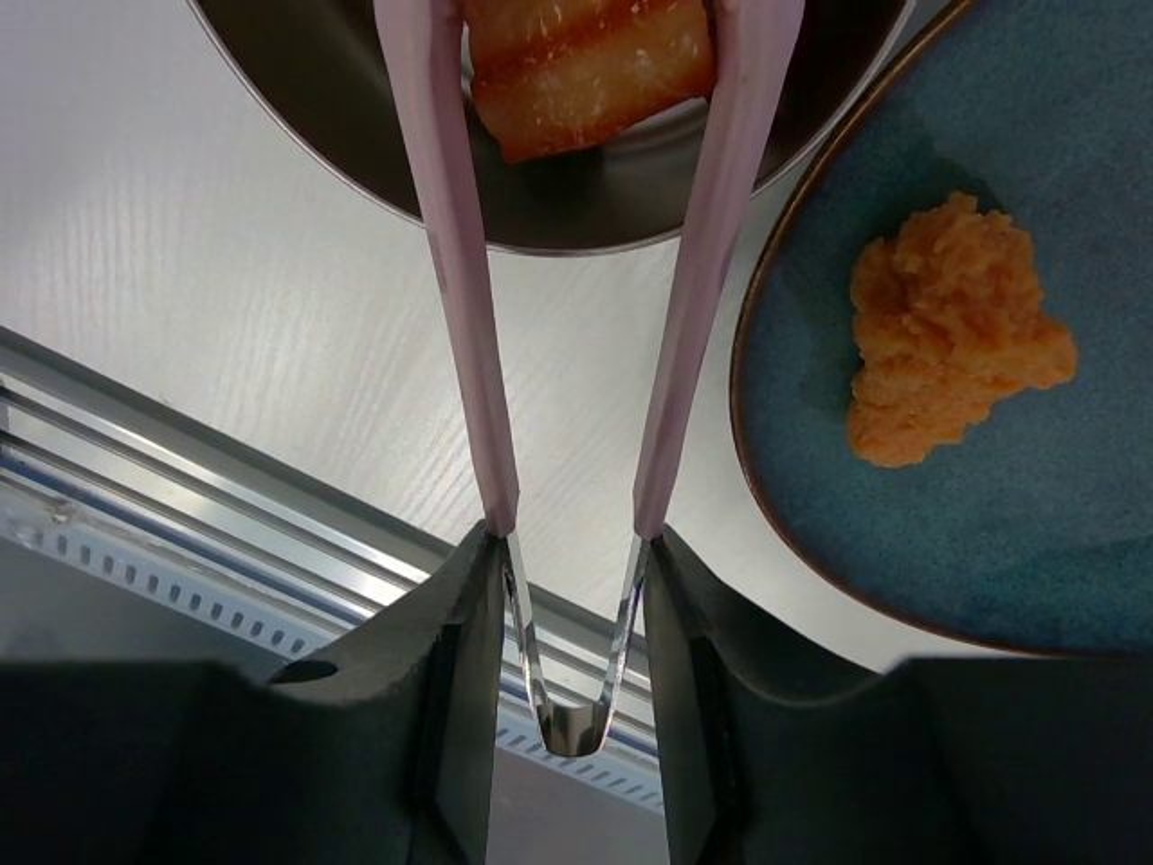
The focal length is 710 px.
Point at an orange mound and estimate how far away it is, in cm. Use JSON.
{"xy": [955, 334], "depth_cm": 13.0}
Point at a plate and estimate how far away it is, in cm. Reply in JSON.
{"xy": [1011, 541], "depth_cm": 20.9}
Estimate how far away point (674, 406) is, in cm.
11.4
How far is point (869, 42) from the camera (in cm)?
10.0
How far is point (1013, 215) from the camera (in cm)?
15.0
